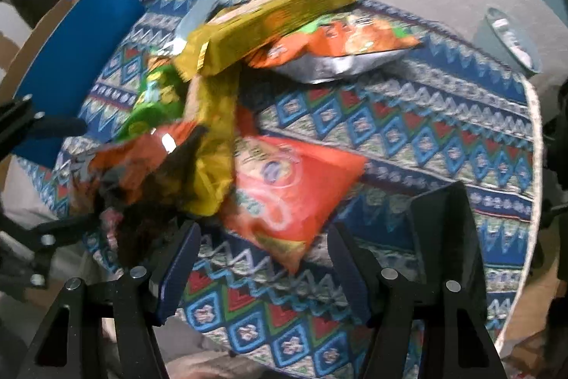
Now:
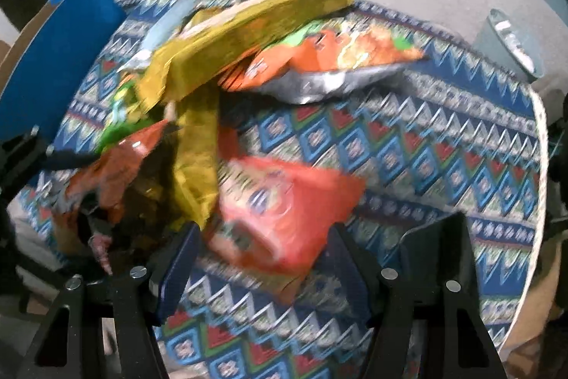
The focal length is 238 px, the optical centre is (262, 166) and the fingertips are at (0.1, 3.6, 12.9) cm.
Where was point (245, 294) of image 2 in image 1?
[265, 256]
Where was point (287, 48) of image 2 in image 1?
[303, 35]
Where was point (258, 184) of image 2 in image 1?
[270, 157]
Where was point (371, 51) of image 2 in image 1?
[374, 39]
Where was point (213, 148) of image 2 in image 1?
[232, 124]
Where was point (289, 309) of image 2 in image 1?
[306, 269]
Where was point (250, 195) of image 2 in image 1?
[263, 166]
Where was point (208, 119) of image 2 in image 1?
[228, 98]
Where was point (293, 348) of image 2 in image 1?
[311, 309]
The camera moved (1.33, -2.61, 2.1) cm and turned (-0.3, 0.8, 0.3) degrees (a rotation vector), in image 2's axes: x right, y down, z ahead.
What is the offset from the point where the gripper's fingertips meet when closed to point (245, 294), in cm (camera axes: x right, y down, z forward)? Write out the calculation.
In image 1: (265, 256)
Lens distortion: too large to triangulate
Depth ≈ 16.4 cm
Right of the camera ≈ -1.3 cm
Down from the camera ≈ 9.8 cm
From the fingertips = (right, down, depth) − fingertips = (-1.3, 9.8, 16.4) − (0.1, 3.6, 12.9) = (-1.4, 6.2, 3.5) cm
Would closing now pinch that exact spot? no
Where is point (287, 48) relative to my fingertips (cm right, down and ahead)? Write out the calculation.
In image 1: (303, 35)
Lens distortion: too large to triangulate
Depth ≈ 15.5 cm
Right of the camera ≈ 1.8 cm
Down from the camera ≈ -8.5 cm
From the fingertips = (right, down, depth) − fingertips = (1.8, -8.5, 15.5) − (0.1, 3.6, 12.9) = (1.7, -12.1, 2.6) cm
Would closing now pinch that exact spot? no
